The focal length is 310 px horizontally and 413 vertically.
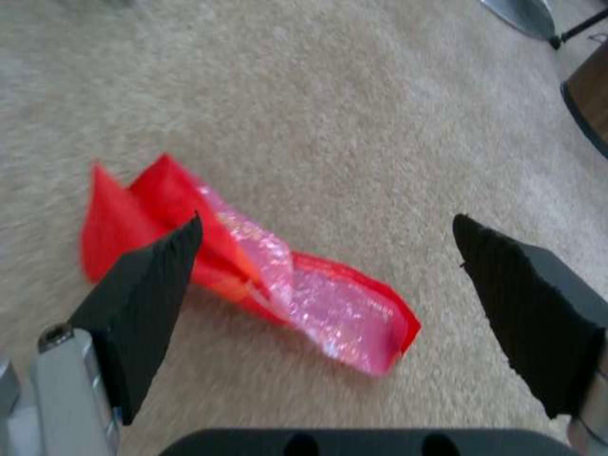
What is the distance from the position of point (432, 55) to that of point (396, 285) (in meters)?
0.355

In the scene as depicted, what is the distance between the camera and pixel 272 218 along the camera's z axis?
246 mm

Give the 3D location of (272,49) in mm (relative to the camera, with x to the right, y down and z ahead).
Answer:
(-36, -148, 339)

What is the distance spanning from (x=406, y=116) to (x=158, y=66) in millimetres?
280

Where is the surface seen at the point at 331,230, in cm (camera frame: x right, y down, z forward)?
(2.3, 0.1, 26.4)

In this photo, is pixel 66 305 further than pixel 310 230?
No

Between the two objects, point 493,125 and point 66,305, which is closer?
point 66,305

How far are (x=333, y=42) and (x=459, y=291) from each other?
0.881 ft

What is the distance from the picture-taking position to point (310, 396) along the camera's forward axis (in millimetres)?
199

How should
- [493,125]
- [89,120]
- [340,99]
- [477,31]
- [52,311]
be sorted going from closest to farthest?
[52,311] < [89,120] < [340,99] < [493,125] < [477,31]

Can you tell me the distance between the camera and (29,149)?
0.197 m

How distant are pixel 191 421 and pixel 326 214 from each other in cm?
15.7

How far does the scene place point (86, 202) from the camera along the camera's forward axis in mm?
197

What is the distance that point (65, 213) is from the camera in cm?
19.0

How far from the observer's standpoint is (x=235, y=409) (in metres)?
0.180

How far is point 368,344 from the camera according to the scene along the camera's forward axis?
0.226 meters

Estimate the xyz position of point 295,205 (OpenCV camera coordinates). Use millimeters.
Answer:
(-8, -14, 261)

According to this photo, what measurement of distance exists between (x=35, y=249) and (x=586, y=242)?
23.59 inches

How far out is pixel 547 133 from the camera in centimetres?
53.3

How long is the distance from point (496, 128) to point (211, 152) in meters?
0.433

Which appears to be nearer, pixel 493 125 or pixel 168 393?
pixel 168 393

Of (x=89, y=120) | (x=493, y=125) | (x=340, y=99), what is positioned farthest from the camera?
(x=493, y=125)

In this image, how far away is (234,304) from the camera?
207mm
